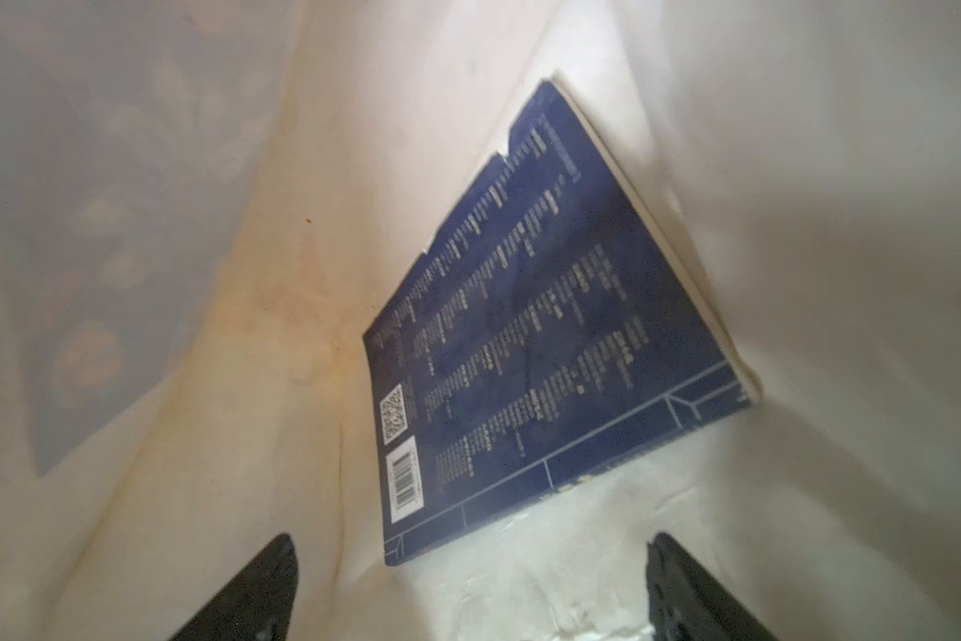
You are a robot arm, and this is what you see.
measured depth of the navy book: 15.1 cm.
pre-approach gripper alignment for the navy book: Right 2.5 cm; up 1.4 cm.
